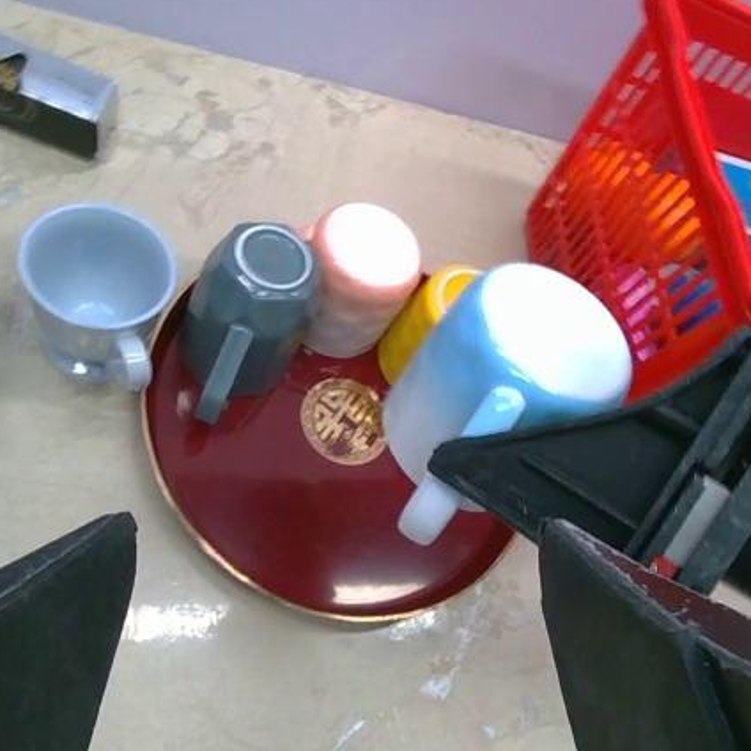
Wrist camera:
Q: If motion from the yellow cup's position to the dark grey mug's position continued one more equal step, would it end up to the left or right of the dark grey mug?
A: left
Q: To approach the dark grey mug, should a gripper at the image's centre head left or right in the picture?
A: left
